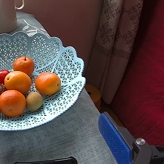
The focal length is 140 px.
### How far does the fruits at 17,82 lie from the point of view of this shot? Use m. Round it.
0.18 m

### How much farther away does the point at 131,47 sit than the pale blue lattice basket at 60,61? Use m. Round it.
0.60 m

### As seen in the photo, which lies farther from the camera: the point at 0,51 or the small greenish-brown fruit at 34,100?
the point at 0,51

